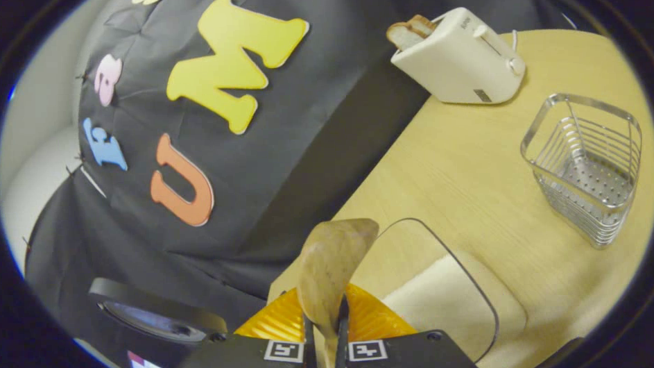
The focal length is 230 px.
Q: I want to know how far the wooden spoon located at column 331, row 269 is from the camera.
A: 91 millimetres.
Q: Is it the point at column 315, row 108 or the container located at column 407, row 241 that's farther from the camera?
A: The point at column 315, row 108.
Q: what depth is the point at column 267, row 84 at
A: 492 millimetres.
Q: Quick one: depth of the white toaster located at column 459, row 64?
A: 259 millimetres.
